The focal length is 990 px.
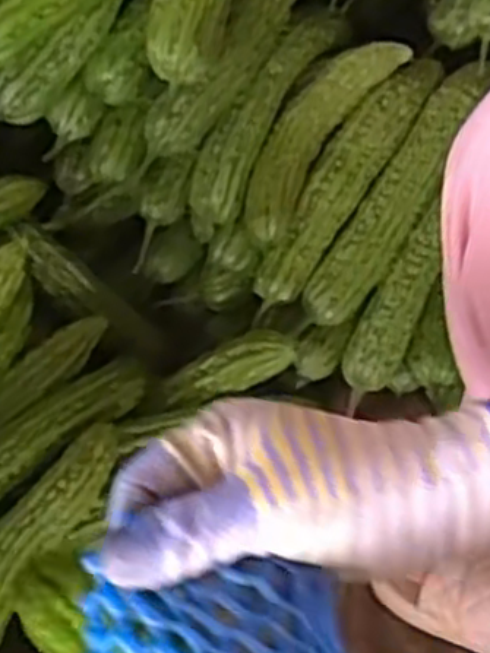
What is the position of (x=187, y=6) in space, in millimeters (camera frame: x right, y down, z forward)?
(-37, -212, 679)

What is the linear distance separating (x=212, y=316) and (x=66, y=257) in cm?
12.5

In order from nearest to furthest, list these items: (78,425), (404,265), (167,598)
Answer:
(167,598)
(78,425)
(404,265)

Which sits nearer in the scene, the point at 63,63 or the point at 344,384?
the point at 63,63

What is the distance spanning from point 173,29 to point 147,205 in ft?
0.456

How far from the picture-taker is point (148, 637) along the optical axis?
31.5 centimetres

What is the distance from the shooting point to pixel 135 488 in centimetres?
34.1

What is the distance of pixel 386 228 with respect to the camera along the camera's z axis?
29.32 inches

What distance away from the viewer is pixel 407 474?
1.108ft

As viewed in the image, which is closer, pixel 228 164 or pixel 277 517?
pixel 277 517

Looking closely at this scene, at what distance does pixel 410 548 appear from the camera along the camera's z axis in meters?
0.338

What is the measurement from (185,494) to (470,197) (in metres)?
0.221

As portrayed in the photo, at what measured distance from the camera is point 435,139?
75.3 centimetres

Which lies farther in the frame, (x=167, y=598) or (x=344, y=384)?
(x=344, y=384)

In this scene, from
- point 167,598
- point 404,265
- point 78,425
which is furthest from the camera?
point 404,265

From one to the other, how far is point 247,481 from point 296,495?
0.055 ft

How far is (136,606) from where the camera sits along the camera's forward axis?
0.320 meters

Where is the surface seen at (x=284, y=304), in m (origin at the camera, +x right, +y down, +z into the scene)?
(0.031, -0.016, 0.758)

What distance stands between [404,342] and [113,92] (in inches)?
10.94

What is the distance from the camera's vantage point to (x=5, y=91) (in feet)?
2.301

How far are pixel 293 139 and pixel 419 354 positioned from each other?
7.35 inches

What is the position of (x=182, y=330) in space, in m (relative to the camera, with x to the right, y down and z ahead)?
(-0.050, 0.004, 0.811)

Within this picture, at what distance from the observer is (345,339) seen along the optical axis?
2.526 feet
